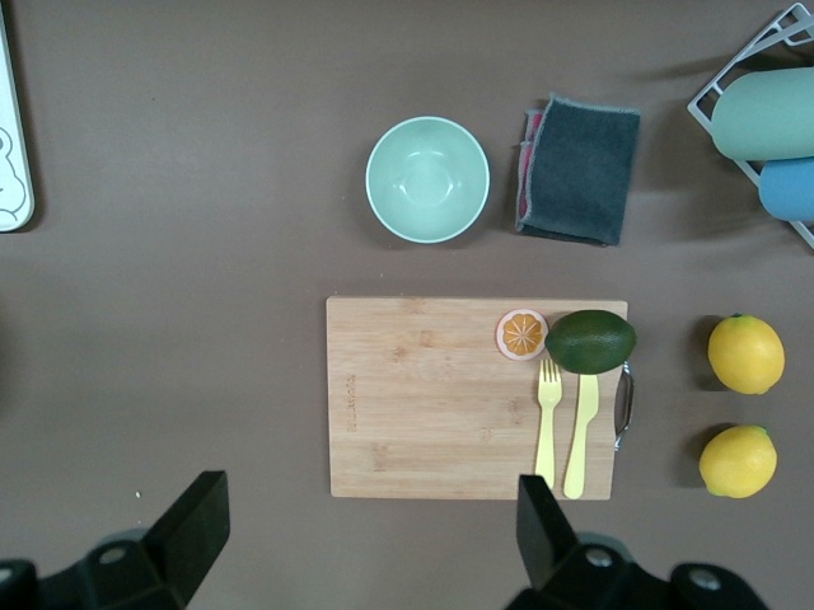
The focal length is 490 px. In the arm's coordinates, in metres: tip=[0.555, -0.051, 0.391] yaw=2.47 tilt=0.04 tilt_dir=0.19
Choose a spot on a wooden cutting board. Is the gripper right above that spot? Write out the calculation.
Wooden cutting board: at (471, 402)
Going straight down, the gripper lands at: (405, 310)
Gap right in the picture ~ 0.073 m
Gap up in the picture ~ -0.106 m
Picture right, in the arm's axes = (cos(yaw), sin(yaw)) = (cos(2.47), sin(2.47)) = (-0.783, 0.622)
Picture up, in the arm's axes = (-sin(yaw), cos(yaw)) = (-0.622, -0.783)
Move = gap right * picture right + gap up * picture up = 0.073 * (-0.783, 0.622) + (-0.106) * (-0.622, -0.783) = (0.009, 0.128) m
New position = tip + move = (0.555, -0.051) + (0.009, 0.128) = (0.564, 0.077) m
Length of the move = sqrt(0.009**2 + 0.128**2) = 0.128 m
Lined up (within 0.02 m)? 0.128 >= 0.02, so no
